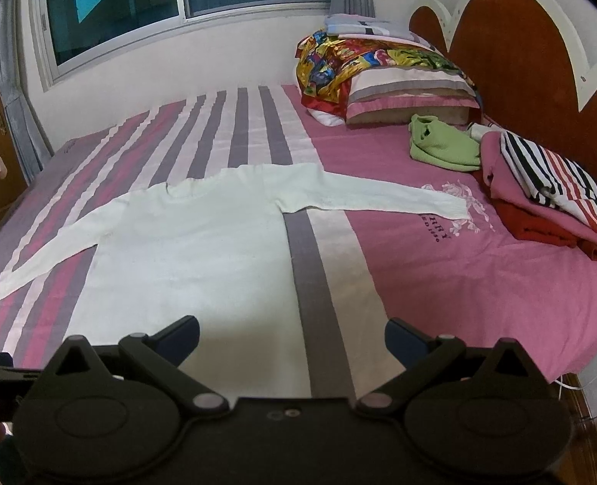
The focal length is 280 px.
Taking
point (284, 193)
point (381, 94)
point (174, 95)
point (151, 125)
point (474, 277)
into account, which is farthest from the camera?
point (174, 95)

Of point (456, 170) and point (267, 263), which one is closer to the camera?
point (267, 263)

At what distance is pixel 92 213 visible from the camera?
0.555 metres

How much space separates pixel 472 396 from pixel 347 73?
2.656 feet

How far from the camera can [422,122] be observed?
0.723 meters

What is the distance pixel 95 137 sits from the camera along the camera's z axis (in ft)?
3.592

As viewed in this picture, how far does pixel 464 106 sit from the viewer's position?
0.702 meters

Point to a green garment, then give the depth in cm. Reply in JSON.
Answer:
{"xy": [442, 144], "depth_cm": 60.0}

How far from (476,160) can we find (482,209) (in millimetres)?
157

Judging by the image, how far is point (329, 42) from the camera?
824mm

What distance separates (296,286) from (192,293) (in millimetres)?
148

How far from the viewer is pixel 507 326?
11.90 inches

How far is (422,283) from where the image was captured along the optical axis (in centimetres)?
37.3

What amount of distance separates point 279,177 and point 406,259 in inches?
12.24

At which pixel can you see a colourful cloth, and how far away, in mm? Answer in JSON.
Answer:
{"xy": [339, 59], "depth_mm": 700}

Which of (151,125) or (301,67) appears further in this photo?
(151,125)

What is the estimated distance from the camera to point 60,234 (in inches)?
20.46

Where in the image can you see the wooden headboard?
(531, 56)

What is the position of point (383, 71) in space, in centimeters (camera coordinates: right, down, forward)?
(23.3, -46.6, 65.1)

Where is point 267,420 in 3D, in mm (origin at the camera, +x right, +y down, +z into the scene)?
(-6, 36, 49)
